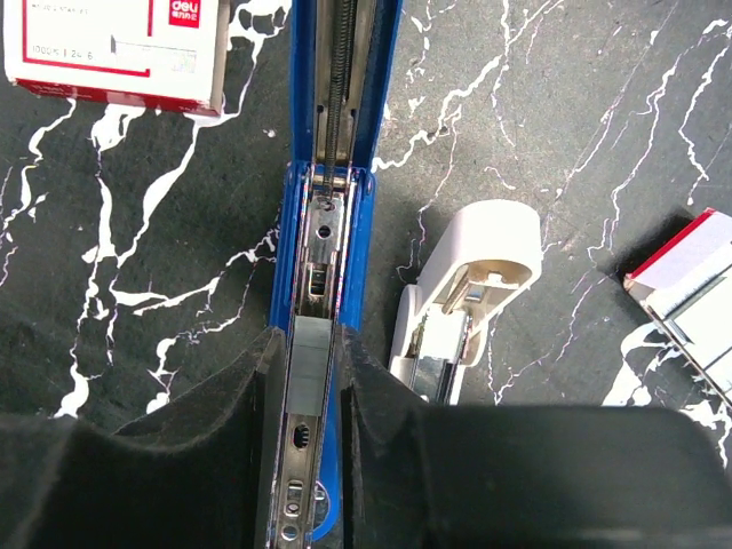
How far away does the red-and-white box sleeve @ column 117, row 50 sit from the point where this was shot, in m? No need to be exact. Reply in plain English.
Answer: Roughly 0.15 meters from the viewpoint.
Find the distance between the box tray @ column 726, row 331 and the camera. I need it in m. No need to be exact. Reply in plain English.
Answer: About 0.19 meters.
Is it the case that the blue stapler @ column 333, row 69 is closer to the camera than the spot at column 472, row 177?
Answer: Yes
